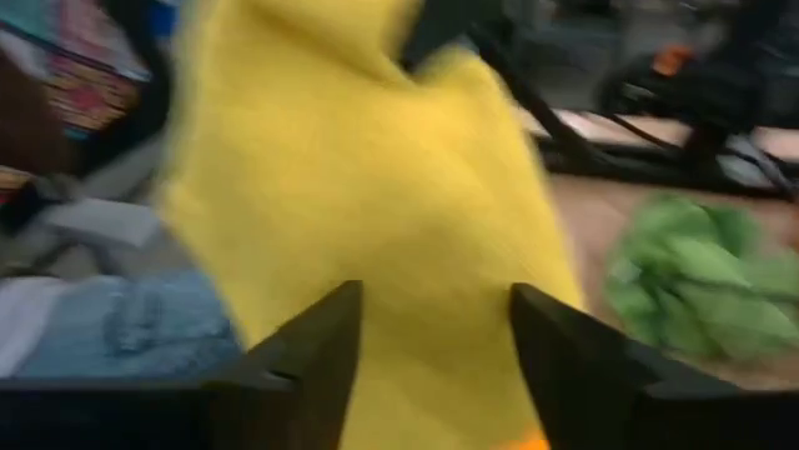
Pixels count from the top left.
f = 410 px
the yellow towel located at (x=356, y=174) offset from fingertips along pointing direction (mm):
13
the yellow towel located at (x=356, y=174) lateral displacement relative to the gripper (mm; count right as positive):
-23
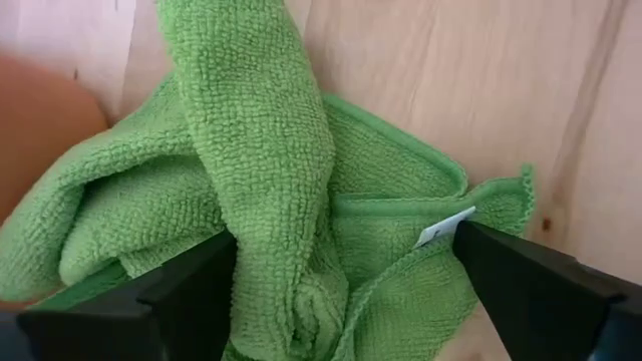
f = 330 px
the small white tag lateral displacement relative to the gripper (mm; use signs: + is right):
29
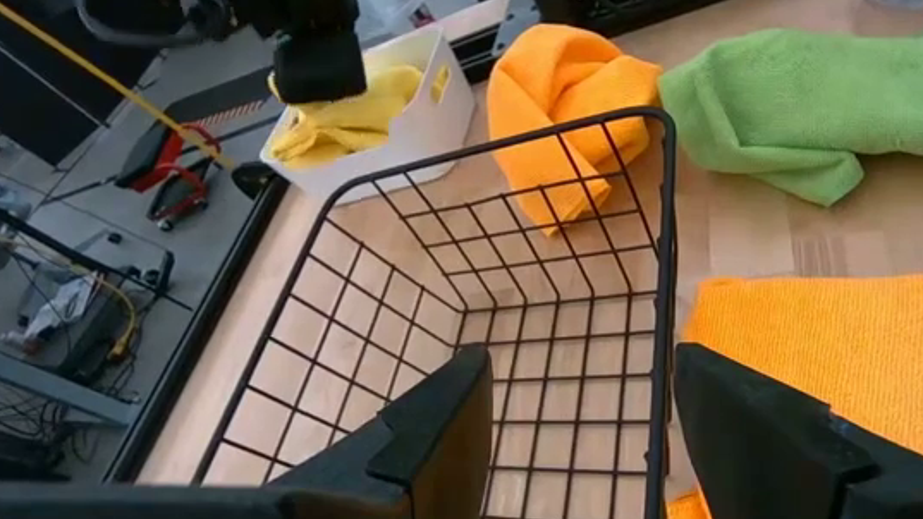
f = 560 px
the green towel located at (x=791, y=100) lateral displacement relative to the gripper (mm; positive means right):
141
